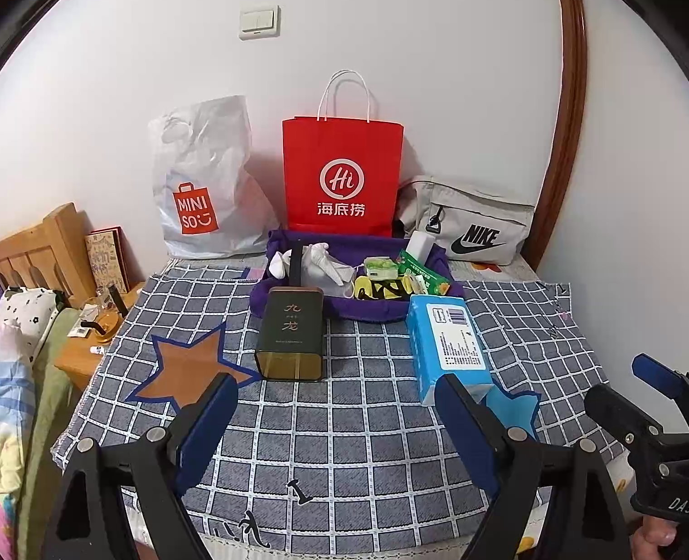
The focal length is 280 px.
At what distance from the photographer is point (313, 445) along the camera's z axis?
27.0cm

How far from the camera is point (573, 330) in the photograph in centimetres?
44.4

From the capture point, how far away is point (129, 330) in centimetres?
36.0

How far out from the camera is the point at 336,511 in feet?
0.684

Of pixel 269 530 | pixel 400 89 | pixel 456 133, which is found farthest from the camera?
pixel 456 133

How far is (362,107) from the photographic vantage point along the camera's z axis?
0.539 meters

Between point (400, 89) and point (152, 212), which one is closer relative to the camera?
point (400, 89)

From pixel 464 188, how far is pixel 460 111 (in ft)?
0.680

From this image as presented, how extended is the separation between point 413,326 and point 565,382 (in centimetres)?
30.2

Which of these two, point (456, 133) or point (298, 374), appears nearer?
point (298, 374)

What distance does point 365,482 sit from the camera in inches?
9.39

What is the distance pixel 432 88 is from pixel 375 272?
460 millimetres

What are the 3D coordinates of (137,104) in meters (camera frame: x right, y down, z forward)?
(-0.510, -0.459, 0.449)

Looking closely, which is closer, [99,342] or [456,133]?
[99,342]

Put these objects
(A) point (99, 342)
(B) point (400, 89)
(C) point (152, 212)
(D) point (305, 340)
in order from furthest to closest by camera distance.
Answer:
1. (C) point (152, 212)
2. (B) point (400, 89)
3. (A) point (99, 342)
4. (D) point (305, 340)

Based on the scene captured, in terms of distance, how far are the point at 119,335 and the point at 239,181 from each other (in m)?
0.338

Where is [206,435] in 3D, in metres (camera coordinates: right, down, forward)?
(-0.046, 0.051, 0.074)

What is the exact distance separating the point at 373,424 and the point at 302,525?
0.482ft

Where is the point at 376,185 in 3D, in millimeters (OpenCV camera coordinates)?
(65, -187, 530)

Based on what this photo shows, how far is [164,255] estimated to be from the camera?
0.719 meters

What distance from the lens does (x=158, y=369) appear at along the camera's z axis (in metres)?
0.319

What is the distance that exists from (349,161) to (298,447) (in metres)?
0.476

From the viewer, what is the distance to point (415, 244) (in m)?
0.496
